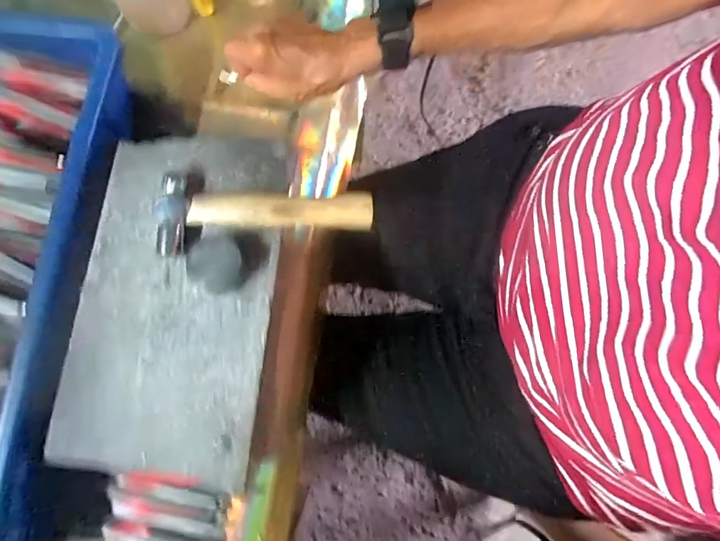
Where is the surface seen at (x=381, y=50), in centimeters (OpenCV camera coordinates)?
(1.7, -17.2, 34.5)

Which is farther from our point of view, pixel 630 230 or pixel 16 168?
pixel 16 168

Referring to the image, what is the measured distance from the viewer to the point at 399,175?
0.48 meters

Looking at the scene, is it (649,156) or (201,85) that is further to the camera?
(201,85)

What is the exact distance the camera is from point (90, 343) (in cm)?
30.2

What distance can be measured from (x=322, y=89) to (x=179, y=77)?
14.0 centimetres

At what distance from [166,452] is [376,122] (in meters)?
0.86

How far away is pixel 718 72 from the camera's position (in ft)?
0.62

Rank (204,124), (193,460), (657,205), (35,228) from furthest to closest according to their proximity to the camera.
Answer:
(204,124), (35,228), (193,460), (657,205)

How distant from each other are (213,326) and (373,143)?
780 mm

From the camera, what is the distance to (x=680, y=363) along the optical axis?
19.9 centimetres

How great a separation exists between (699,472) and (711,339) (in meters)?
0.07

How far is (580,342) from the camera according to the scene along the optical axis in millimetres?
261

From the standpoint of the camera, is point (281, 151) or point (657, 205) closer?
point (657, 205)

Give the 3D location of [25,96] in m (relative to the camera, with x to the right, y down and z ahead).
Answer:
(-0.260, -0.135, 0.344)

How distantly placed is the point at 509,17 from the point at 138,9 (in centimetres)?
31.8

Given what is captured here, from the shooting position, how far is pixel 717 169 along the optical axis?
7.39 inches

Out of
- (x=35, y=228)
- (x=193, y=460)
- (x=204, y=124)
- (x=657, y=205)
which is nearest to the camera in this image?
(x=657, y=205)

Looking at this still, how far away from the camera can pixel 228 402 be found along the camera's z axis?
297 mm

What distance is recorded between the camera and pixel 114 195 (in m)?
0.33

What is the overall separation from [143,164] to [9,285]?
12.6cm

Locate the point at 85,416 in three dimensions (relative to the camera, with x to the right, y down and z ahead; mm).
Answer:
(-180, 96, 290)

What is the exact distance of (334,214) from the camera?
314 mm
